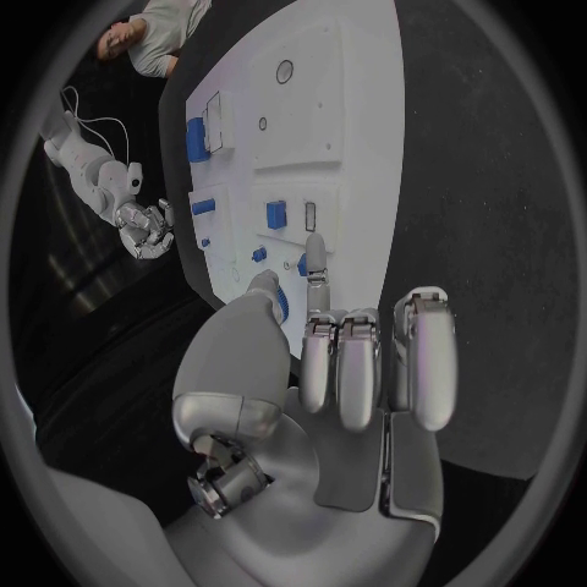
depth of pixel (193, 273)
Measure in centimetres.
About 45.1 cm.

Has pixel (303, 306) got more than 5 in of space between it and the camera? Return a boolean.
True

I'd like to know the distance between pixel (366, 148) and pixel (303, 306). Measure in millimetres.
About 161 mm.

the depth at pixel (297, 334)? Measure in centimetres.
About 24.4 cm.

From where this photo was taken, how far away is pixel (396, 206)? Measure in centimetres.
About 11.2 cm.

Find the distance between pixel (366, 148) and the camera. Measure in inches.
About 4.2 in.

